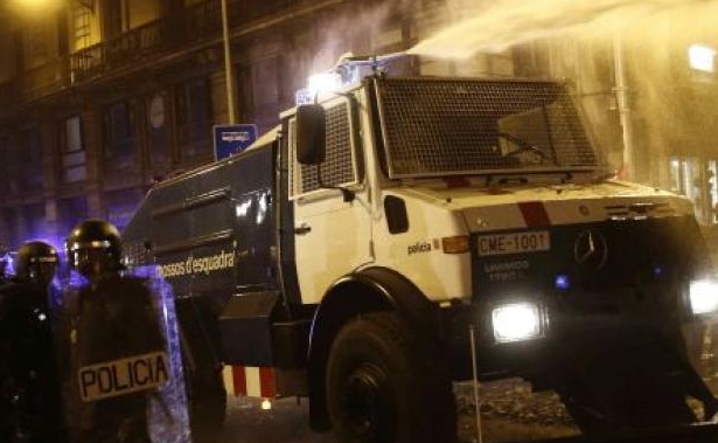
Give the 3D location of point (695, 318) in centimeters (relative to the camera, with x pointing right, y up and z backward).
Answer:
(223, -64, -649)

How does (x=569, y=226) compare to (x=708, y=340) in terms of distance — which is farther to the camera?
(x=708, y=340)

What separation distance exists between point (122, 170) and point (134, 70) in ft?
12.1

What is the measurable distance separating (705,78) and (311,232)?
18353mm

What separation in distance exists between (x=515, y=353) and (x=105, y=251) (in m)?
2.52

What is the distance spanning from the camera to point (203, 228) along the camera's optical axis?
353 inches

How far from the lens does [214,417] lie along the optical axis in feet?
30.7

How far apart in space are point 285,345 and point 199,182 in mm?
2462

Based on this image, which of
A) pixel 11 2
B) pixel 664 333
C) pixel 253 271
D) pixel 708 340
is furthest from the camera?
pixel 11 2

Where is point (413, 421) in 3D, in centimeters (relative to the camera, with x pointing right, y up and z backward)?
(33, -121, -599)

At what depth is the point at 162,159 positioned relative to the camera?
2933 cm

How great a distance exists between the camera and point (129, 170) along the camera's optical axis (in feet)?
101

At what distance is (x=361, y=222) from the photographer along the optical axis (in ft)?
22.3

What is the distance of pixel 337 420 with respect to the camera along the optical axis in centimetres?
668

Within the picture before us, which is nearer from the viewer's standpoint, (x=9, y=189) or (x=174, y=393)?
(x=174, y=393)

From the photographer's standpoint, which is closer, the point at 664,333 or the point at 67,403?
the point at 67,403

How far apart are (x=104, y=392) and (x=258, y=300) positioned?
2606mm

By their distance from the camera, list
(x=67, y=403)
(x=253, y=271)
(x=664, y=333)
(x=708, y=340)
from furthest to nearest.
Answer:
(x=708, y=340) → (x=253, y=271) → (x=664, y=333) → (x=67, y=403)

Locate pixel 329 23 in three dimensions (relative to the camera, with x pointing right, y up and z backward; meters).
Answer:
(-0.68, 4.59, -22.87)

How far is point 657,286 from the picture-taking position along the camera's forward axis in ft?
20.8

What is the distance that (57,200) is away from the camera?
3483 cm

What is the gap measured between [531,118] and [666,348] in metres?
1.98

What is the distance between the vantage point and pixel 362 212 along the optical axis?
6801mm
